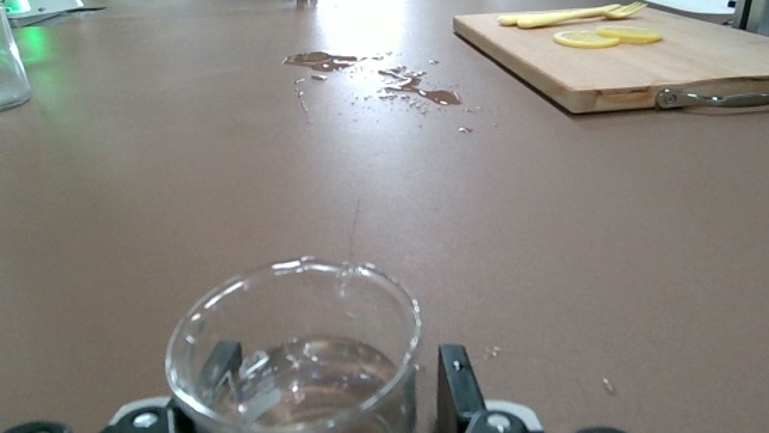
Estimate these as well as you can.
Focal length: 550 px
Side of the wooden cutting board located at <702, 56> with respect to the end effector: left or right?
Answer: right
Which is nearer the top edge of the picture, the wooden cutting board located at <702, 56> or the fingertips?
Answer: the wooden cutting board located at <702, 56>
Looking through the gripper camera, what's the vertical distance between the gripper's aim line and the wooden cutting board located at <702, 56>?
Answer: 119 mm up
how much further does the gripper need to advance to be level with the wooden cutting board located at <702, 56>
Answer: 283 mm
